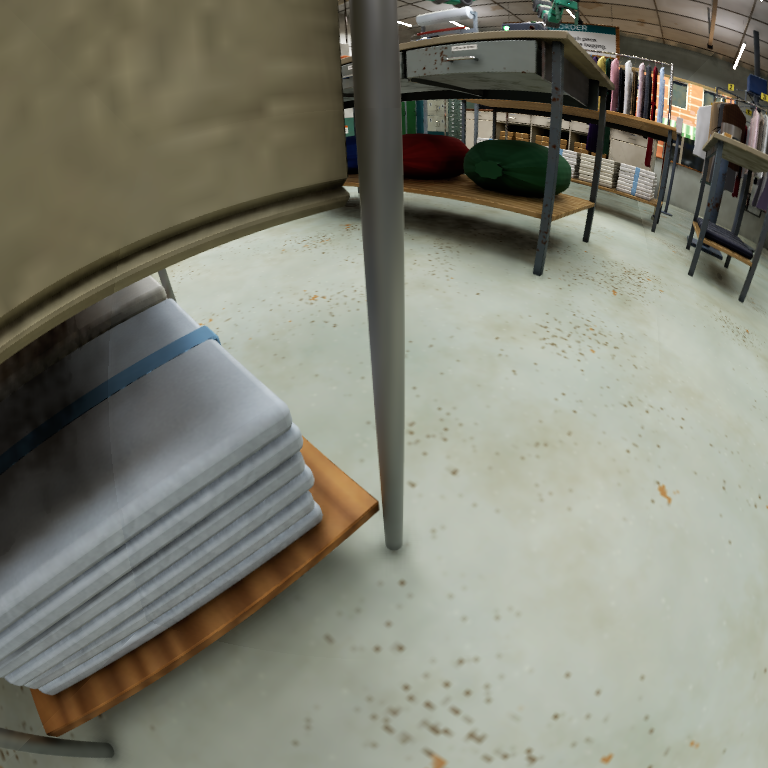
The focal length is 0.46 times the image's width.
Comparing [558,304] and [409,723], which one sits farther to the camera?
[558,304]

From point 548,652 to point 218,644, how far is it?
416 mm

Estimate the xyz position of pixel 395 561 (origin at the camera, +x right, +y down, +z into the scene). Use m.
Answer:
(0.015, 0.238, 0.429)

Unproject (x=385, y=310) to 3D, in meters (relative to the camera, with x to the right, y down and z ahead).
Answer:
(0.001, -0.044, 0.208)

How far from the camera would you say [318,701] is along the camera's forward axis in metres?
0.283

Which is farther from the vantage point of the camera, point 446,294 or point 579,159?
point 579,159

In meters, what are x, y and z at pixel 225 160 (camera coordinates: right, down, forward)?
(-0.066, -0.093, 0.115)

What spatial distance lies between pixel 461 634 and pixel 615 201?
425.2 centimetres

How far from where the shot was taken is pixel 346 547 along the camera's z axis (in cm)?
44.7

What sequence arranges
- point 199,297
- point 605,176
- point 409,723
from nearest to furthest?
1. point 409,723
2. point 199,297
3. point 605,176

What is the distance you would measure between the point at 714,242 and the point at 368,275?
2053mm

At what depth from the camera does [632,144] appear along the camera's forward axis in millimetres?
2938

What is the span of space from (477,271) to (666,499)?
3.044 feet

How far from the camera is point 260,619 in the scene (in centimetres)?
36.2

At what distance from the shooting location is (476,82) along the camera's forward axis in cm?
100.1

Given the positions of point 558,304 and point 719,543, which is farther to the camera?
point 558,304

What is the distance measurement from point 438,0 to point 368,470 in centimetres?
248.6

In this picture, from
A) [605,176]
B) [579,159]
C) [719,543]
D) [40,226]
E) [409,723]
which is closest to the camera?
[40,226]

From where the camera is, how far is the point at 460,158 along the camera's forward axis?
1.473m

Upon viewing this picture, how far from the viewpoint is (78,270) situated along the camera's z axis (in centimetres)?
9.2

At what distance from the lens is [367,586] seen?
402 millimetres

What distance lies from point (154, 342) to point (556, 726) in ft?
2.131

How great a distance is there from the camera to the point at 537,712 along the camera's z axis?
251mm
